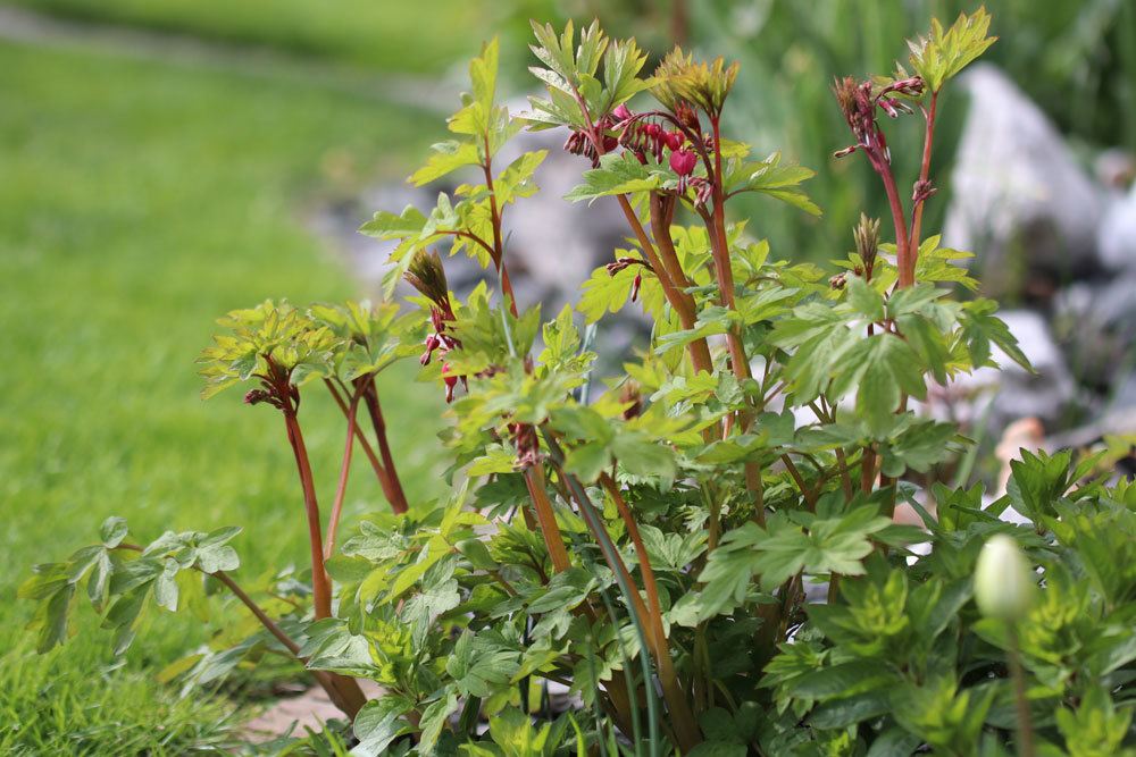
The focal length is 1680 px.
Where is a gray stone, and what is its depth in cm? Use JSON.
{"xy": [1018, 194], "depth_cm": 212.9}
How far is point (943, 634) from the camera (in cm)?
90.5
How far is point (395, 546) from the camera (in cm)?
99.0
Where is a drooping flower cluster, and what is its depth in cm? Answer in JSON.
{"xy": [439, 312], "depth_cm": 98.5}
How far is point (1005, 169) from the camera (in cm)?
217.8
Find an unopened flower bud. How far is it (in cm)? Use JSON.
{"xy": [1003, 580], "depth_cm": 73.6}
